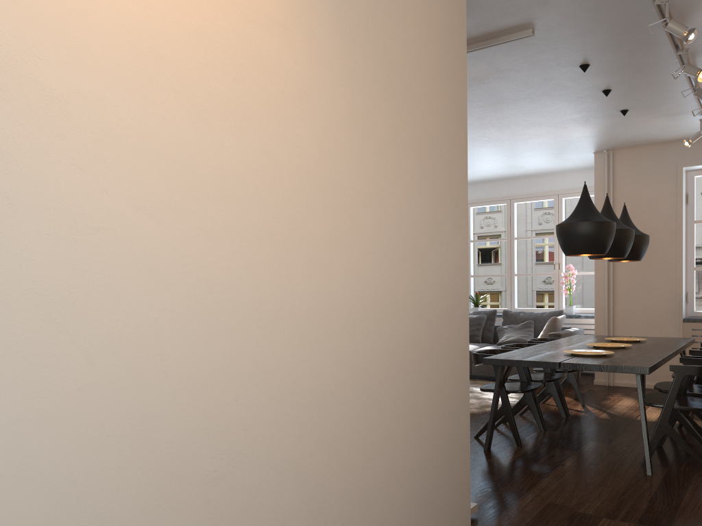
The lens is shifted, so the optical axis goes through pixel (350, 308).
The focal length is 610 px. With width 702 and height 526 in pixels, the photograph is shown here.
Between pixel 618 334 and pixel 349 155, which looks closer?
pixel 349 155

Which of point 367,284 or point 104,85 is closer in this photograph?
point 104,85

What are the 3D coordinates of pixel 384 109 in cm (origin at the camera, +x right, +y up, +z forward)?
(12, 71, 217)

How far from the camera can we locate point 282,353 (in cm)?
173

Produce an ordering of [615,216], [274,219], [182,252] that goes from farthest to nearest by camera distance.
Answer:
[615,216] > [274,219] > [182,252]

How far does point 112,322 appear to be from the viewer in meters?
1.29

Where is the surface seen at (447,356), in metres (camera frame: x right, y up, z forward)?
(0.41, -0.21, 2.59)

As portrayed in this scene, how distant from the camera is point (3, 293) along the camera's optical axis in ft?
3.63

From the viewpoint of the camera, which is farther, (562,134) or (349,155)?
(562,134)

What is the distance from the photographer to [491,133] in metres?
6.31

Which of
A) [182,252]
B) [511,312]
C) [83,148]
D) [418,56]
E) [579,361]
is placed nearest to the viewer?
[83,148]

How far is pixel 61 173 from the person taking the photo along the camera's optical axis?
3.92 feet

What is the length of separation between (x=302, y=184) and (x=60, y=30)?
76 cm

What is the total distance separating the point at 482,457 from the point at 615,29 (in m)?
2.92

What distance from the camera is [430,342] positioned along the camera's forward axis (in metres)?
2.47

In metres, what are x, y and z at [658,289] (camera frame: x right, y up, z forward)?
(3.50, 0.22, 6.90)

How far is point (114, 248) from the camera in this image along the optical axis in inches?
50.8

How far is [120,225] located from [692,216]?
7138 mm

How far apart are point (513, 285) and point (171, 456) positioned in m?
7.97

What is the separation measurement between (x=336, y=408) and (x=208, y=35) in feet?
3.72

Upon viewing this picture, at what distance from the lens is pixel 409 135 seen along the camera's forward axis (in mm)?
2319

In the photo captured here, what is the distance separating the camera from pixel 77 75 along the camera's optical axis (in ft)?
4.01

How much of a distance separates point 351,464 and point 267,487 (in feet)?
1.34
